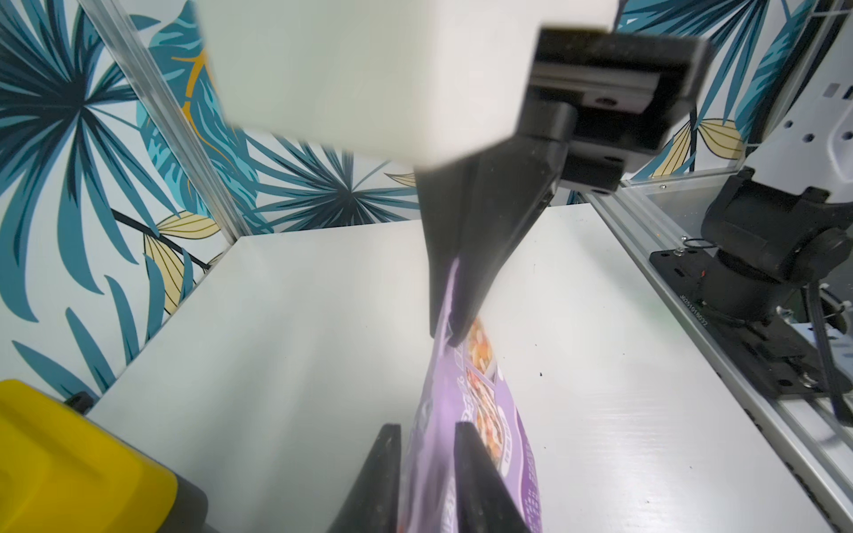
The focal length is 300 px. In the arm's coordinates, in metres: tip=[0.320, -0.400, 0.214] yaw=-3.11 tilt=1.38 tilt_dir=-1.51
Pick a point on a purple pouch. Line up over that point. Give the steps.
Purple pouch: pixel (445, 407)
Where the gripper would land: (426, 434)
Gap right in the image: about 0.006 m
Gap up in the image: about 0.011 m
Image right, in the arm's axes = (cos(yaw), sin(yaw)) = (cos(-3.11), sin(-3.11)) = (-1.000, -0.032)
Image up, in the arm's axes = (-sin(yaw), cos(yaw)) = (0.032, -1.000)
Move = gap right * image right + gap up * image up = 0.006 * (-1.000, -0.032) + 0.011 * (0.032, -1.000) = (-0.006, -0.011) m
New position = tip + move = (0.320, -0.400) + (-0.006, -0.011) = (0.314, -0.411) m
Distance to move = sqrt((-0.006)^2 + (-0.011)^2) = 0.013 m
Already lined up (within 0.02 m)? 0.013 < 0.02, so yes
